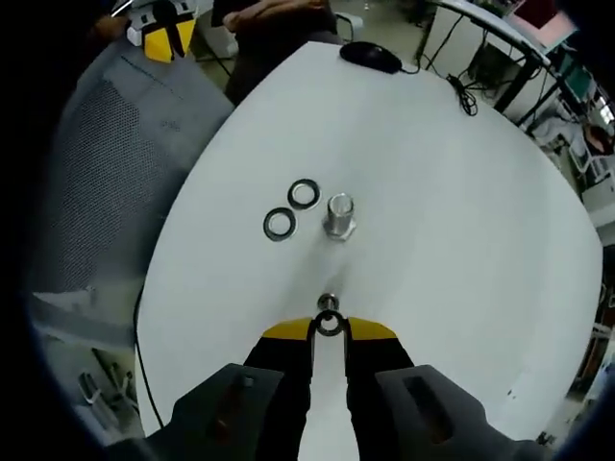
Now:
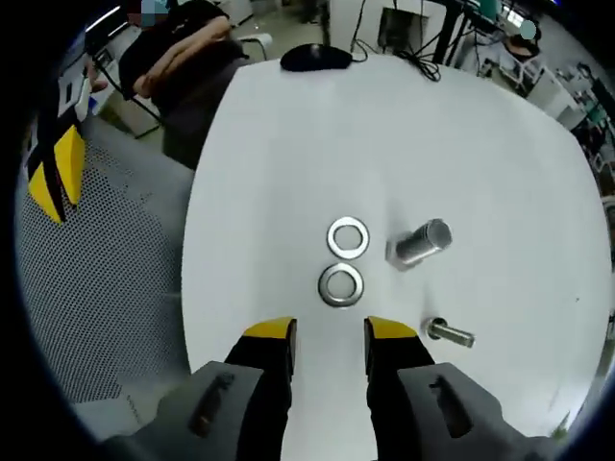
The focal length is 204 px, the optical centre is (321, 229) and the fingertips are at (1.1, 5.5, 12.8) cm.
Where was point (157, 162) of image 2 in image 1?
[208, 94]
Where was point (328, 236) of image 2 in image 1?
[291, 187]
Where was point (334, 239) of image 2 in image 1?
[294, 191]
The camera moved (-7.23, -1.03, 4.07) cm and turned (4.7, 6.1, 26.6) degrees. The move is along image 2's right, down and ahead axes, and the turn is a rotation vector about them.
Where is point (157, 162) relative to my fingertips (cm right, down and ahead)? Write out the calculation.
Same point in image 1: (208, 94)
Lens distortion: too large to triangulate
Depth by eye ≈ 16.0 cm
Right of the camera ≈ -18.1 cm
Down from the camera ≈ -7.4 cm
From the fingertips = (right, down, depth) - fingertips = (-18.1, -7.4, 16.0) - (1.1, 5.5, 12.8) = (-19.2, -12.9, 3.2) cm
Would closing now pinch that exact spot? no
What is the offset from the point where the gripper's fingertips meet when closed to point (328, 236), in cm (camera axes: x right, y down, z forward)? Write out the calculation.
Same point in image 1: (291, 187)
Lens distortion: small
Without the rotation = (291, 187) rotated by (-4.7, -6.1, -26.6) degrees = (257, 226)
Disparity in x = 257 - 328 = -71 px
Pixels from centre = 257 - 321 = -64 px
Depth = (focal length × move right - pixels from centre × move ahead) / disparity = (204 × (-7.23) - (-64) × 4.07) / (-71) = (-1474.92 - (-260.48)) / (-71) = -1214.44 / (-71) = 17.1 cm
Right of the camera = (x - centre x) × depth / focal length = (328 - 321) × 17.1 / 204 = 0.6 cm
Down from the camera = (y - centre y) × depth / focal length = (236 - 229) × 17.1 / 204 = 0.6 cm
From the fingertips = (right, down, depth) - fingertips = (0.6, 0.6, 17.1) - (1.1, 5.5, 12.8) = (-0.5, -4.9, 4.3) cm
Would closing now pinch that exact spot? no
